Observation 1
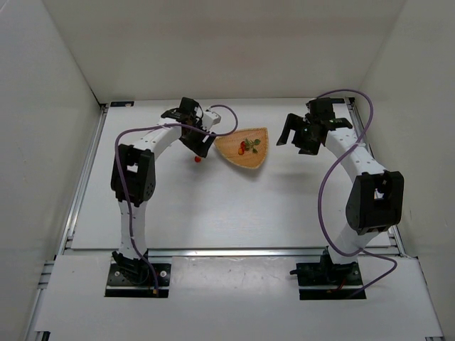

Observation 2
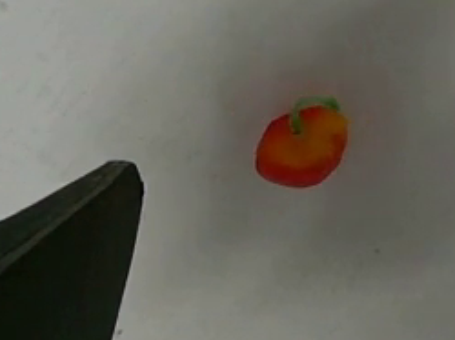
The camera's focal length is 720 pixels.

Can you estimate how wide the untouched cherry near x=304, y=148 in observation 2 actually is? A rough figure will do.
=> 1 inch.
